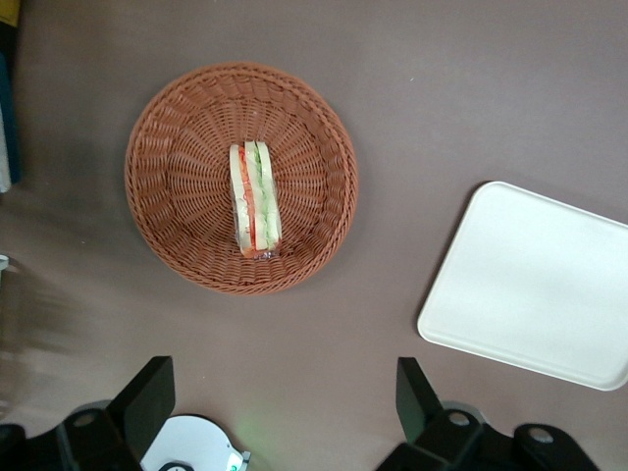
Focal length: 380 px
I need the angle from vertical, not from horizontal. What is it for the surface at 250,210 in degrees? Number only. 45
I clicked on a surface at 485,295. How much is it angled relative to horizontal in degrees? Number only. 0
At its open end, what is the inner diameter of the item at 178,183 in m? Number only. 0.28
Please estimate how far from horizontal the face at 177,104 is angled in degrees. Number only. 58
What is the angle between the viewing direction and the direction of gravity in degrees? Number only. 15
